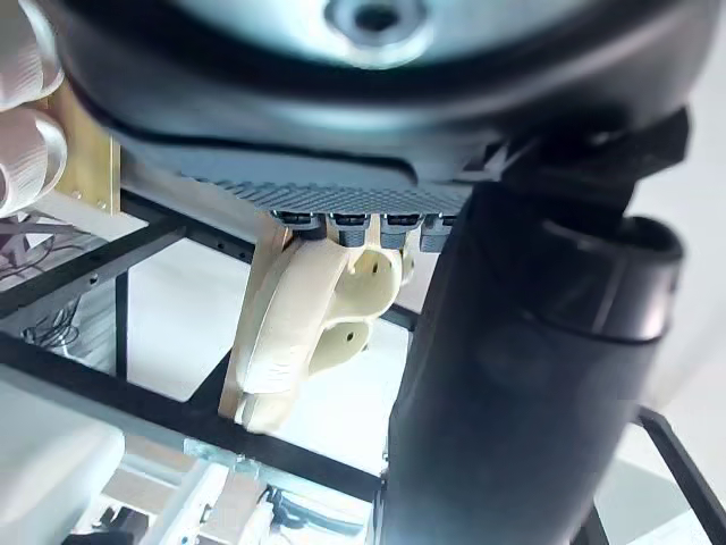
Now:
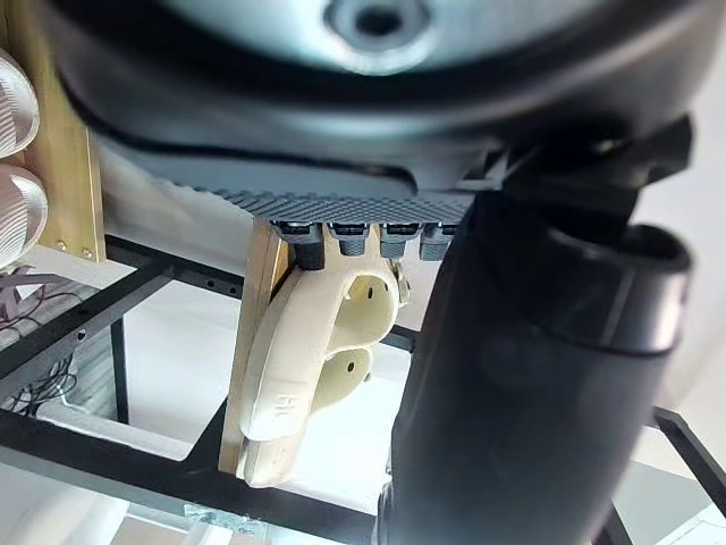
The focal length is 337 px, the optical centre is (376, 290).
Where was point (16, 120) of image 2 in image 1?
[44, 65]
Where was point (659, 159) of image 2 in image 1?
on the gripper
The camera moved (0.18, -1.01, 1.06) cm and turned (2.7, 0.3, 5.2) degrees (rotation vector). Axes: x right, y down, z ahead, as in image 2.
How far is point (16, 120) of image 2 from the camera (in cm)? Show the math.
Match in image 1: (44, 65)
Lens distortion: too large to triangulate
Depth ≈ 28.8 cm
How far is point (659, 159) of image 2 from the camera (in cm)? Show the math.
Match in image 1: it moves with the camera, so can't triangulate
Depth ≈ 5.0 cm
